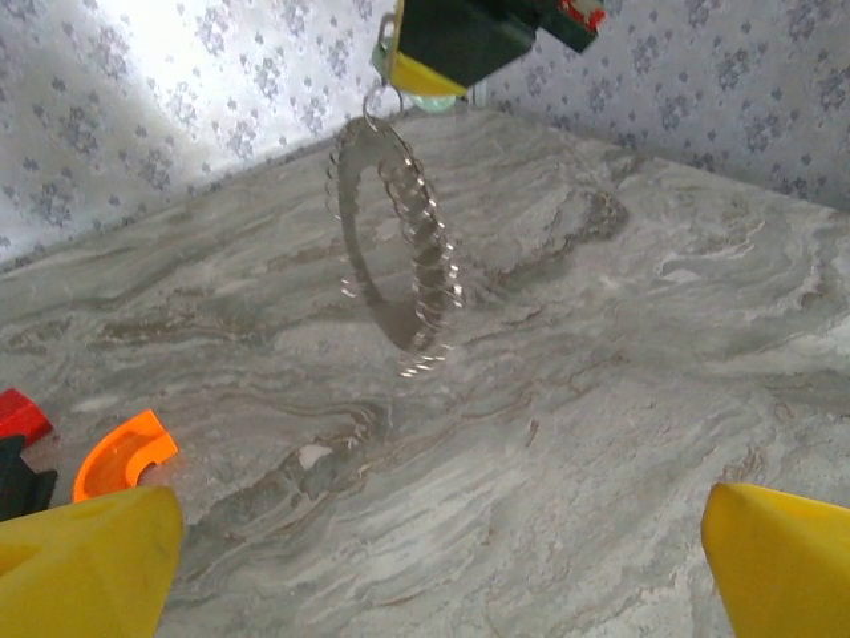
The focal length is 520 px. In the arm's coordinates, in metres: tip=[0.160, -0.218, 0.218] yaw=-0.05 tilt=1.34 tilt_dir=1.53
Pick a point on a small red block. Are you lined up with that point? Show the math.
Small red block: pixel (21, 418)
Spot straight below the gripper: below the image
Error right in the image ≈ -0.287 m
Error up in the image ≈ 0.177 m
Image right, in the arm's axes = (cos(yaw), sin(yaw)) = (cos(-0.05), sin(-0.05)) = (0.999, -0.050)
Image up, in the arm's axes = (-sin(yaw), cos(yaw)) = (0.050, 0.999)
Move = error right · image right + error up · image up = -0.287 · (0.999, -0.050) + 0.177 · (0.050, 0.999) = (-0.278, 0.191) m
New position = tip + move = (0.160, -0.218) + (-0.278, 0.191) = (-0.118, -0.027) m
Length of the move = √((-0.278)² + 0.191²) = 0.337 m
Lined up (within 0.02 m)? 0.337 ≥ 0.02, so no
